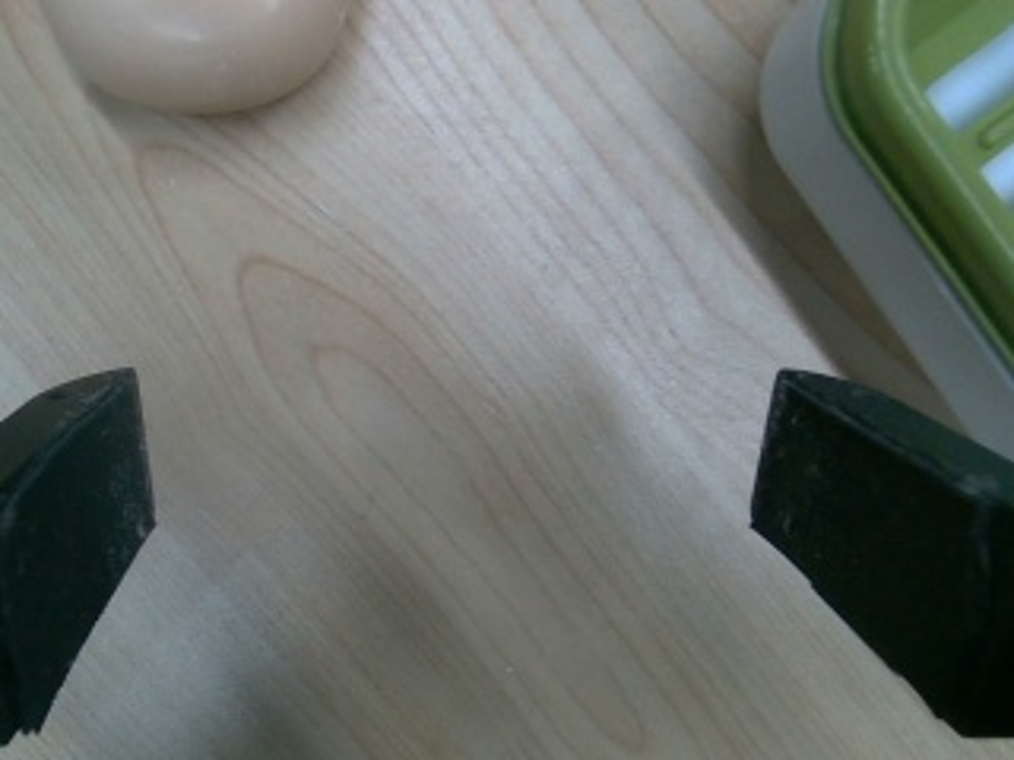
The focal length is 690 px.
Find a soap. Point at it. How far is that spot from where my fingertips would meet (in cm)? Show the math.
Where the fingertips would meet: at (468, 419), depth ≈ 11.2 cm
Soap: at (194, 45), depth ≈ 11.1 cm
Forward = object depth − fingertip depth = 11.1 − 11.2 = -0.1 cm
Right of the fingertips ≈ -4.4 cm
Down from the fingertips ≈ -6.1 cm
Distance = √(forward² + right² + down²) = √((-0.1)² + (-4.4)² + (-6.1)²) = 7.5 cm
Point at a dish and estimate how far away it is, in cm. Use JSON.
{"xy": [971, 175], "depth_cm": 9.6}
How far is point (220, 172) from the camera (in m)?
0.132
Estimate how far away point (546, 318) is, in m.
0.133
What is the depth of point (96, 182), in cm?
13.2
